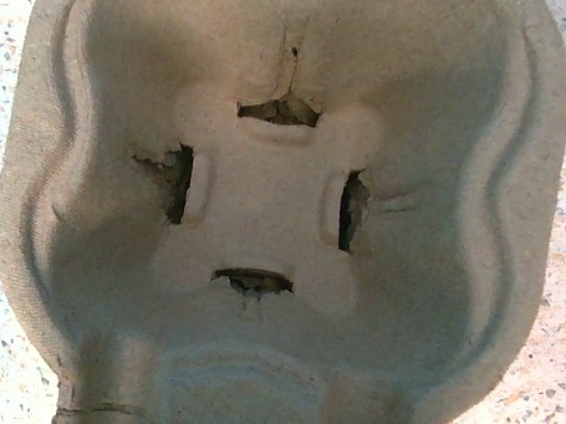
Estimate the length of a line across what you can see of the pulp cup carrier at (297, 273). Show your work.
Real size ≈ 10.1 cm
Edges: (0, 273), (544, 273)
Apparent size = 544 - 0 = 544 px
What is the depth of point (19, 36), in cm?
19.6
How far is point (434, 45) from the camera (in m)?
0.10
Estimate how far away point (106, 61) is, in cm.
9.7
